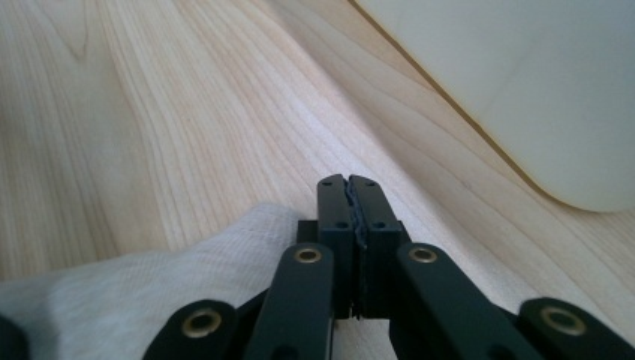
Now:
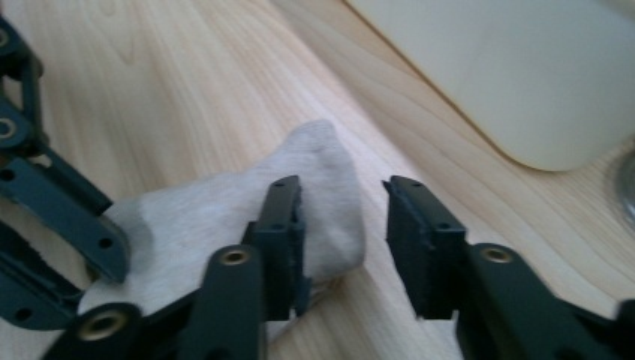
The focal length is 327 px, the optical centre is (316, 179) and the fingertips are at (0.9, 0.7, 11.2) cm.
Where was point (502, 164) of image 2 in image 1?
[535, 200]
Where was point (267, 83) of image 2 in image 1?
[251, 90]
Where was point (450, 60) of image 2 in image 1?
[476, 73]
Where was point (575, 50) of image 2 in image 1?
out of view
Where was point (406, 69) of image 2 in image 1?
[418, 78]
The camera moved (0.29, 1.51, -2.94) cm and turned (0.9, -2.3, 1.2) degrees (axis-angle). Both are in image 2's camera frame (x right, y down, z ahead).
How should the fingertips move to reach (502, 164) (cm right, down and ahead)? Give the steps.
Match in image 1: (535, 200)
Lens distortion: small
Corrected for the turn = (535, 200) rotated by (-0.9, 2.3, -1.2) degrees = (555, 201)
Disparity in x = 555 − 502 = 53 px
Pixels from centre = 555 − 316 = 239 px
Depth = (focal length × move right − pixels from centre × move ahead) ÷ disparity = (327 × 0.29 − 239 × (-2.94)) ÷ 53 = (94.83 − (-702.66)) ÷ 53 = 797.49 ÷ 53 = 15.0 cm
Right of the camera = (x − centre x) × depth ÷ focal length = (502 − 316) × 15.0 ÷ 327 = 8.5 cm
Down from the camera = (y − centre y) × depth ÷ focal length = (164 − 179) × 15.0 ÷ 327 = -0.7 cm
Offset = (right, down, depth) − fingertips = (8.5, -0.7, 15.0) − (0.9, 0.7, 11.2) = (7.6, -1.4, 3.8) cm
Is that point where the fingertips would close? no
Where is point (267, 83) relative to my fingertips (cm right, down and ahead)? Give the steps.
Match in image 1: (251, 90)
Lens distortion: small
Corrected for the turn = (251, 90) rotated by (-0.9, 2.3, -1.2) degrees = (263, 97)
Disparity in y = 97 − 83 = 14 px
Pixels from centre = 97 − 179 = -82 px
Depth = (focal length × move down − pixels from centre × move ahead) ÷ disparity = (327 × 1.51 − (-82) × (-2.94)) ÷ 14 = (493.77 − 241.08) ÷ 14 = 252.69 ÷ 14 = 18.0 cm
Right of the camera = (x − centre x) × depth ÷ focal length = (267 − 316) × 18.0 ÷ 327 = -2.7 cm
Down from the camera = (y − centre y) × depth ÷ focal length = (83 − 179) × 18.0 ÷ 327 = -5.3 cm
Offset = (right, down, depth) − fingertips = (-2.7, -5.3, 18.0) − (0.9, 0.7, 11.2) = (-3.6, -6.0, 6.8) cm
Is that point where the fingertips would close? no
